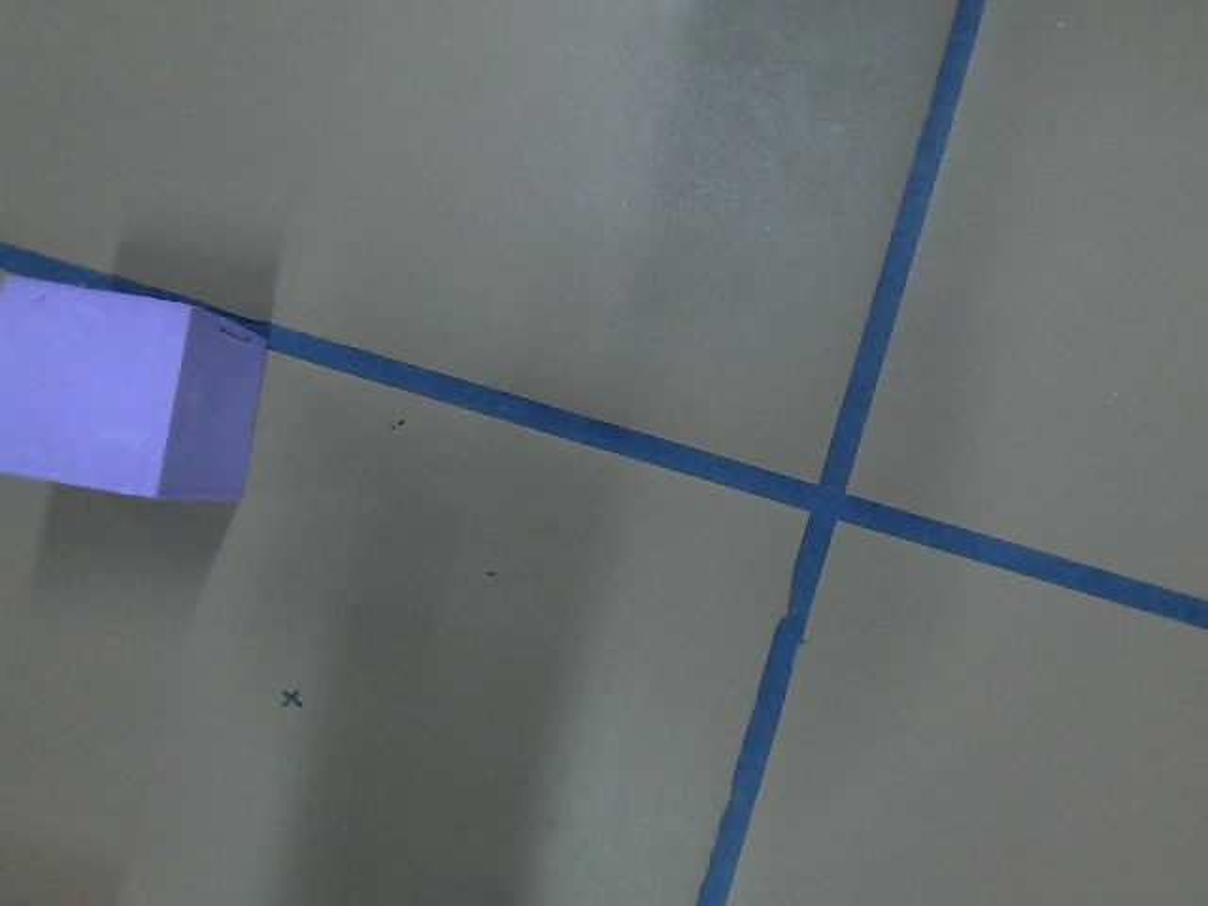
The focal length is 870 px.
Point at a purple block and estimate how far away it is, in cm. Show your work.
Location: (127, 391)
Edges: (105, 488), (136, 297)
Apparent span = sqrt((136 - 105)^2 + (488 - 297)^2) = 193 px
Real span: about 5.9 cm
Distance = focal length * real span / apparent span = 870 * 5.9 / 193 = 26.6 cm
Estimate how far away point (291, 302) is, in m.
0.327
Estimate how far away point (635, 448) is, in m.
0.324
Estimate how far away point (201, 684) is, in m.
0.319
